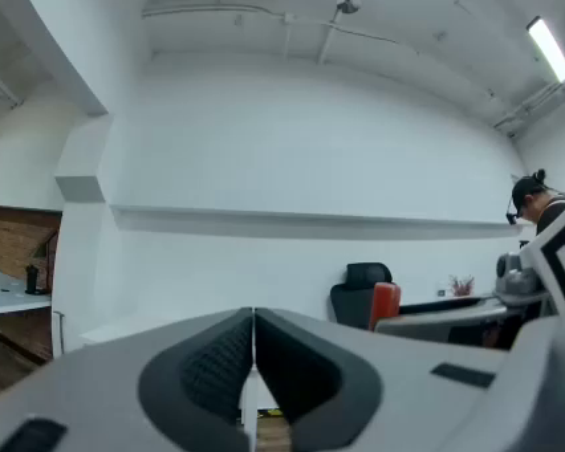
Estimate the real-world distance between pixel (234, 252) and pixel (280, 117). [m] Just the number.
1.07
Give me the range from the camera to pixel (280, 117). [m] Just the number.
1.41
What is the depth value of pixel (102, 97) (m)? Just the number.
0.88
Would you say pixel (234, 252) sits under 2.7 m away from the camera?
Yep
